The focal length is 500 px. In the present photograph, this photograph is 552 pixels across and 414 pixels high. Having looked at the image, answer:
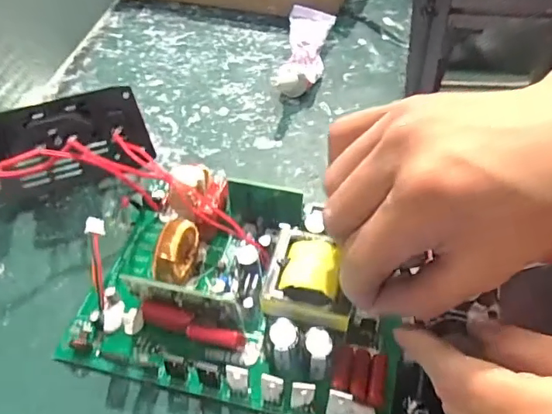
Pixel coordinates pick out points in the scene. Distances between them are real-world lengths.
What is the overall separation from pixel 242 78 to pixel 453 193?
27.2cm

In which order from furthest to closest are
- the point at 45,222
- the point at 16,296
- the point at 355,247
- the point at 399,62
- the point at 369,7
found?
1. the point at 369,7
2. the point at 399,62
3. the point at 45,222
4. the point at 16,296
5. the point at 355,247

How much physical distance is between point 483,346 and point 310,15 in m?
0.315

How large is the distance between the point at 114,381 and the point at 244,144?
7.17 inches

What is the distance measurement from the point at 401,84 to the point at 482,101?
203 mm

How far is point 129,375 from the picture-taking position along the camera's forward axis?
251mm

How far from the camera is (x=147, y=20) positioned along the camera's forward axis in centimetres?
47.7

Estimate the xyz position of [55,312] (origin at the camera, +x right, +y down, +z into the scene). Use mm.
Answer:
(-122, 58, 274)

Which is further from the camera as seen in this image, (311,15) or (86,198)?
(311,15)

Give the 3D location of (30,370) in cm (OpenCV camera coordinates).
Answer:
(-12.6, 8.4, 25.3)

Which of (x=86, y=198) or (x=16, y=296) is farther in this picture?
(x=86, y=198)

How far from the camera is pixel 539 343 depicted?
0.208m

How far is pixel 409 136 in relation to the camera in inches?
7.28

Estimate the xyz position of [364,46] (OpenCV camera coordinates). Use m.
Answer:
(0.076, -0.138, 0.430)

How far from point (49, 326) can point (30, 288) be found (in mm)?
30

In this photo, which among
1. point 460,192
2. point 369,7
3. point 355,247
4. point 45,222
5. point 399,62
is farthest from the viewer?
point 369,7

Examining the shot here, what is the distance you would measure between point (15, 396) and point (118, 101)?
18.3cm

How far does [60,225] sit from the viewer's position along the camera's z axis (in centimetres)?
31.7

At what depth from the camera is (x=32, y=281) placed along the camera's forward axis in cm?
28.8

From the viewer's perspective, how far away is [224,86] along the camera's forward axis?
40.4 cm

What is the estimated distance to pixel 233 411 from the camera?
0.237 meters

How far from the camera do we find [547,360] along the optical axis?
20.0 centimetres
